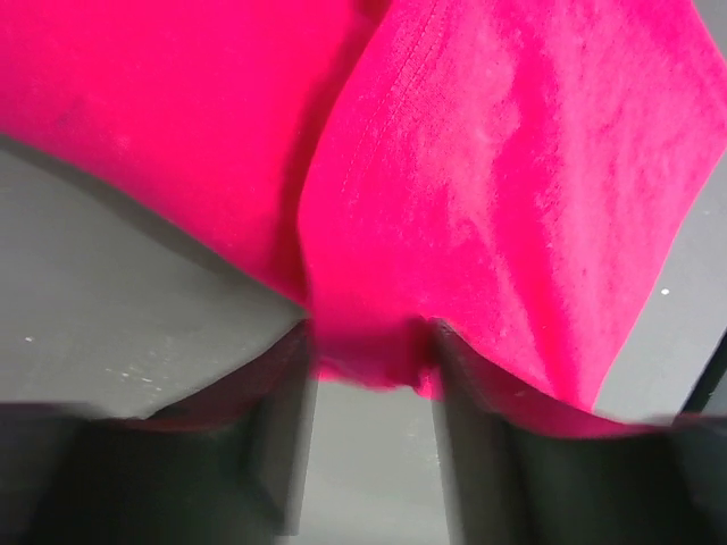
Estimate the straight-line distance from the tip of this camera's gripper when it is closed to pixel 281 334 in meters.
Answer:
0.05

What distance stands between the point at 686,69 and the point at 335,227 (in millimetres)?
210

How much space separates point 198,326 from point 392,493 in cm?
14.6

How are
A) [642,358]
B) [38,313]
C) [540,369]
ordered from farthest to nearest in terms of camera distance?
1. [642,358]
2. [540,369]
3. [38,313]

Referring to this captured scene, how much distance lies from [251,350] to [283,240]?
0.05 meters

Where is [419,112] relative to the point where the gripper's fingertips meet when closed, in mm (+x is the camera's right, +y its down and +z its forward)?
(16, -75, 4)

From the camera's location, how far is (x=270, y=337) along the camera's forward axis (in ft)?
0.58

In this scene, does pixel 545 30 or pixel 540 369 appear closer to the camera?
pixel 545 30

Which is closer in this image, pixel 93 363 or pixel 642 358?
pixel 93 363

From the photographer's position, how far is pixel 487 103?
6.79 inches

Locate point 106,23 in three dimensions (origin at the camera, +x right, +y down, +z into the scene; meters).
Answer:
(-0.068, -0.064, 0.113)

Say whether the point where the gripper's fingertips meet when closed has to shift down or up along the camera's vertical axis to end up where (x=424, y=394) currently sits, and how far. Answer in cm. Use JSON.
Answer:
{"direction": "down", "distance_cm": 2.5}

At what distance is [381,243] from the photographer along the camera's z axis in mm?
158

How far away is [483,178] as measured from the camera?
0.614ft

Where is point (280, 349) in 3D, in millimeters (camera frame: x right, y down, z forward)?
(-23, 20, 116)

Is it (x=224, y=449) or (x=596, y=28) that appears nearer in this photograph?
(x=224, y=449)

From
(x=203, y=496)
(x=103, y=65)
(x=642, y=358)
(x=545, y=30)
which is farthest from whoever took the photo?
(x=642, y=358)

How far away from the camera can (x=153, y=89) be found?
0.397 feet

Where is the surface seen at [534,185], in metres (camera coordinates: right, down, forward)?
(0.072, -0.038, 0.192)

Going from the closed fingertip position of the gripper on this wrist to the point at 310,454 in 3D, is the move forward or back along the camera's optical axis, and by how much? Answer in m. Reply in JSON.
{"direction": "forward", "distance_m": 0.055}

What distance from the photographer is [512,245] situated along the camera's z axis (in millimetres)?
198

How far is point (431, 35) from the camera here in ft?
0.47

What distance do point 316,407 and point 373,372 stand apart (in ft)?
0.21

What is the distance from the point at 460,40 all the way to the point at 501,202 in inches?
2.71

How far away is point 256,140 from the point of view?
0.14 metres

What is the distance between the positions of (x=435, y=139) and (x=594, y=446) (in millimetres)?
135

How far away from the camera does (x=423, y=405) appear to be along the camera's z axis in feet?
0.76
